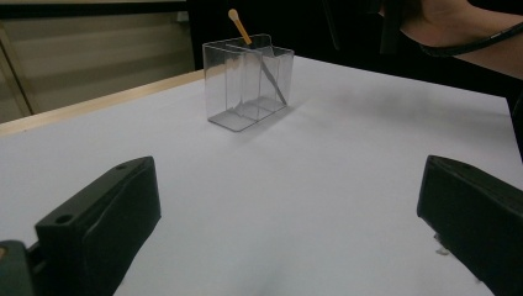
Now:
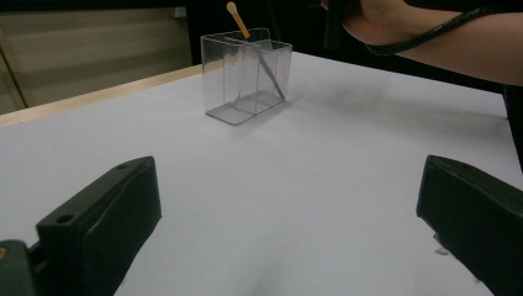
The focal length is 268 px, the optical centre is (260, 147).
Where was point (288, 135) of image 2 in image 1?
[290, 140]
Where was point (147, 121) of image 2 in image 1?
[149, 128]
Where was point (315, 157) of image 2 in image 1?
[317, 163]
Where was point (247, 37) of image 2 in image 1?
[249, 44]
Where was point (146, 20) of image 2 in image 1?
[149, 25]
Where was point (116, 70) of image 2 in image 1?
[119, 75]
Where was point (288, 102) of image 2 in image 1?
[289, 108]
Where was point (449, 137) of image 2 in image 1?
[453, 142]
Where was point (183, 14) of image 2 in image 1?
[185, 18]
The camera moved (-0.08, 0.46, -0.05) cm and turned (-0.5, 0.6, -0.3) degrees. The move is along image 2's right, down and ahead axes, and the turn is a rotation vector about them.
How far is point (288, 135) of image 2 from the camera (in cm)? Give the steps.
Match in image 1: (290, 140)
Lens distortion: small
Without the rotation = (290, 140) rotated by (0.5, -0.6, 0.3) degrees = (287, 138)
Shift in y = 138 - 135 = 3 px, too small to triangulate
Depth: about 33.4 cm
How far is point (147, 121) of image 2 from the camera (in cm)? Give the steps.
Match in image 1: (149, 128)
Lens distortion: small
Without the rotation = (149, 128) rotated by (0.5, -0.6, 0.3) degrees = (146, 125)
Shift in y = 125 - 121 = 4 px, too small to triangulate
Depth: about 33.8 cm
